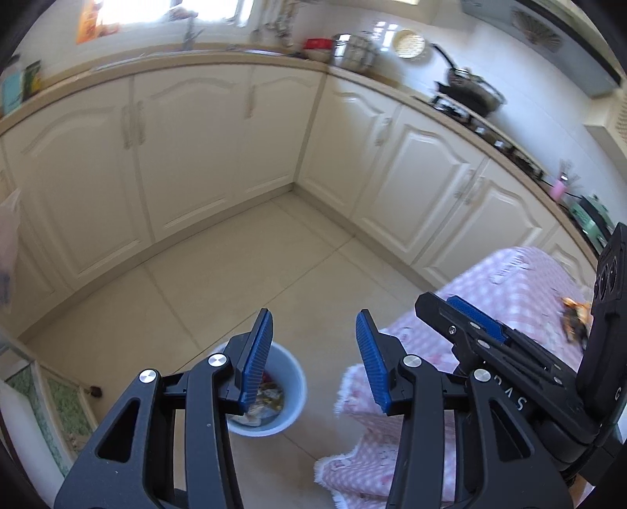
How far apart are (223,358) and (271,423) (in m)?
0.645

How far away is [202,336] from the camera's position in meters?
0.759

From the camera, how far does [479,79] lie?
2.203ft

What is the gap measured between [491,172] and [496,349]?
930mm

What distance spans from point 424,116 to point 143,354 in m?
1.364

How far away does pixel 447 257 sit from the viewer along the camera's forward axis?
995 mm

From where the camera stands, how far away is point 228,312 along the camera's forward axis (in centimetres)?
84.8

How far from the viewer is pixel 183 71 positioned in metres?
0.476

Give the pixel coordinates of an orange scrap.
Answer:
[574, 313]

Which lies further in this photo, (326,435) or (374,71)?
(374,71)

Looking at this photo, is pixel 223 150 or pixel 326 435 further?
pixel 223 150

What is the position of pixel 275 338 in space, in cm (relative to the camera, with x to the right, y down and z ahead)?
(-13.8, 30.2, 83.5)

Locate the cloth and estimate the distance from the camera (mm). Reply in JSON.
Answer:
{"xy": [510, 290], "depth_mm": 243}

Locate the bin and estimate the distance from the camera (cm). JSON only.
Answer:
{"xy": [296, 392], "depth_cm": 52.7}

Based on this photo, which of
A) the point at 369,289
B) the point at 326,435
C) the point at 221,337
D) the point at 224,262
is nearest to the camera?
the point at 326,435

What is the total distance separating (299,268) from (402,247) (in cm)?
51.3

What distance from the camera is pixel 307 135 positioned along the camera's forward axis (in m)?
1.163

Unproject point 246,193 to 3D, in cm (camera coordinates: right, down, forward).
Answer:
(-32.8, -30.0, 113.0)

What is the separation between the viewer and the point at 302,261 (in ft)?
3.632

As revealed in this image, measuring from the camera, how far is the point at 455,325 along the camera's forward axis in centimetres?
11.1
